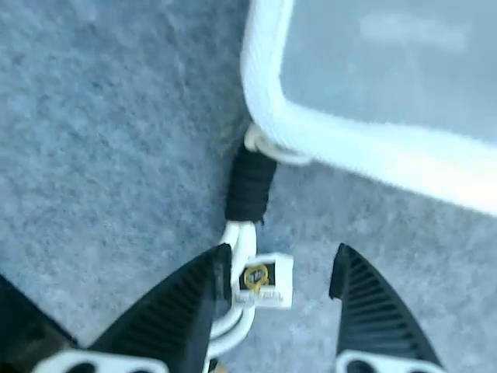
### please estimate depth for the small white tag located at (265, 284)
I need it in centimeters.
15.5

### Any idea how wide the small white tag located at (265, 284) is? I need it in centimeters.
2.4

